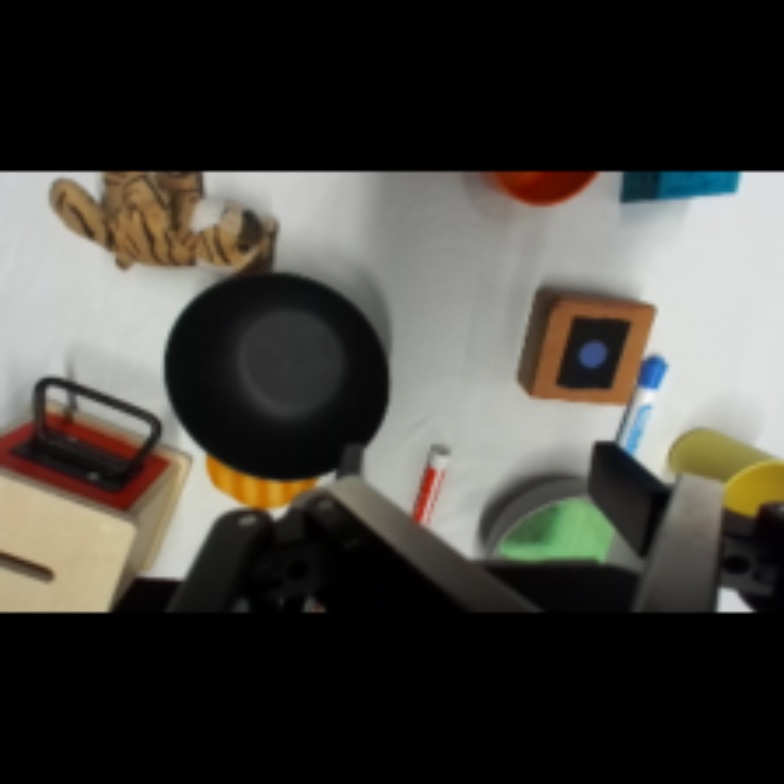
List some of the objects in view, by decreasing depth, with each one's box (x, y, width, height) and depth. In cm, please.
- green bowl: [486, 480, 130, 84], 44.0 cm
- orange striped object: [206, 458, 112, 53], 41.8 cm
- red marker: [413, 448, 39, 77], 41.5 cm
- yellow cup: [668, 430, 116, 88], 41.4 cm
- blue marker: [616, 357, 52, 98], 40.6 cm
- black bowl: [164, 276, 224, 207], 39.5 cm
- brown wooden box: [0, 402, 192, 210], 34.6 cm
- brown wooden box: [518, 290, 140, 116], 33.8 cm
- wooden toy toaster: [0, 378, 189, 234], 33.7 cm
- tiger plush toy: [49, 172, 231, 101], 29.0 cm

